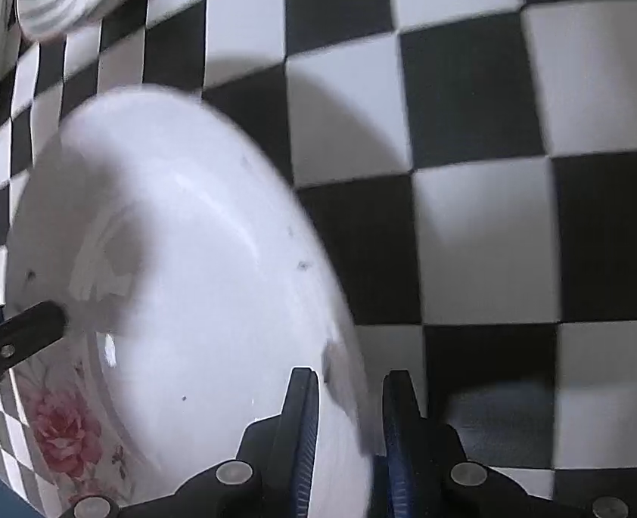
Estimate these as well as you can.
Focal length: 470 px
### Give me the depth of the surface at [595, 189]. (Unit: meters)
I'd say 0.112 m.

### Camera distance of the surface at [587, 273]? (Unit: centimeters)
About 11.5 cm.

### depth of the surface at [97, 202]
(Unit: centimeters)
I'd say 18.4 cm.

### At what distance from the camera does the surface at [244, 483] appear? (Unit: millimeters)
The camera is 76 mm from the surface at [244, 483].

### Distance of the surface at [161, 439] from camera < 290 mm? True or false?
true

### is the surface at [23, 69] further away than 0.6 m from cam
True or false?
false

